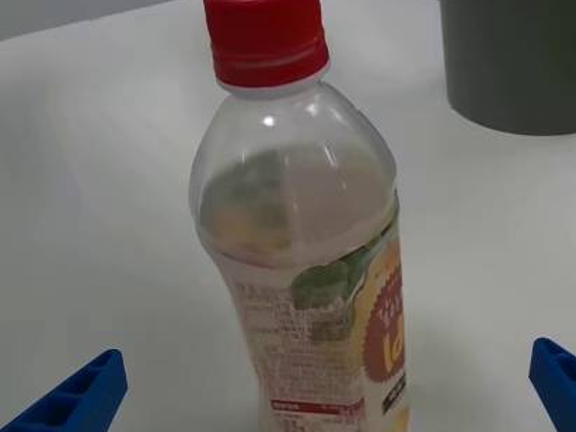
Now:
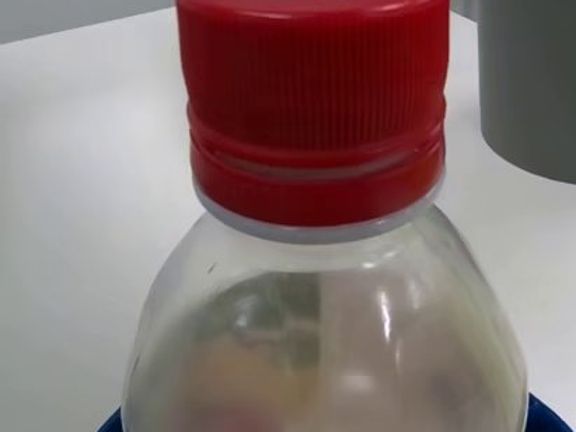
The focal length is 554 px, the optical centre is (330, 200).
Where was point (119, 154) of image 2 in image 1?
[147, 119]
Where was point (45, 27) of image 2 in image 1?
[60, 19]
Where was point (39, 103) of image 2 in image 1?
[74, 79]
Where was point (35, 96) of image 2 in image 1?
[70, 74]
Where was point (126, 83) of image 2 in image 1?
[148, 62]
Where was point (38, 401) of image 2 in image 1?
[100, 286]
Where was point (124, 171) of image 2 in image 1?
[151, 131]
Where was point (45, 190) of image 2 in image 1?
[88, 146]
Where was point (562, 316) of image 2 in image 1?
[495, 224]
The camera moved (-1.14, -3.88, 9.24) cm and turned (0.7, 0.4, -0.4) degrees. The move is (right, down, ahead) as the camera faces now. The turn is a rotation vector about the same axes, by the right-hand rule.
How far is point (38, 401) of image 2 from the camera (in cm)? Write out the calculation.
Match in image 1: (100, 286)
Lens distortion: small
Corrected for the turn = (100, 286) rotated by (-0.7, -0.4, 0.4) degrees = (94, 292)
Disparity in y = 292 − 401 = -109 px
Pixels from centre = 292 − 200 = 92 px
Depth = (focal length × move down − pixels from centre × move ahead) ÷ disparity = (554 × (-3.88) − 92 × 9.24) ÷ (-109) = (-2149.52 − 850.08) ÷ (-109) = -2999.6 ÷ (-109) = 27.5 cm
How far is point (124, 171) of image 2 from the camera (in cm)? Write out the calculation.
Match in image 1: (151, 131)
Lens distortion: small
Corrected for the turn = (151, 131) rotated by (-0.7, -0.4, 0.4) degrees = (147, 136)
Disparity in y = 136 − 171 = -35 px
Pixels from centre = 136 − 200 = -64 px
Depth = (focal length × move down − pixels from centre × move ahead) ÷ disparity = (554 × (-3.88) − (-64) × 9.24) ÷ (-35) = (-2149.52 − (-591.36)) ÷ (-35) = -1558.16 ÷ (-35) = 44.5 cm
